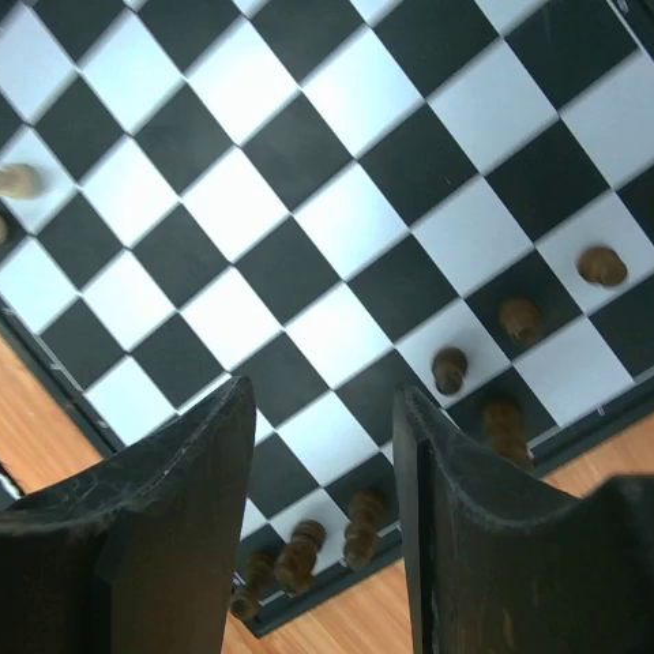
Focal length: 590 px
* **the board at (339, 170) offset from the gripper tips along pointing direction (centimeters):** 12
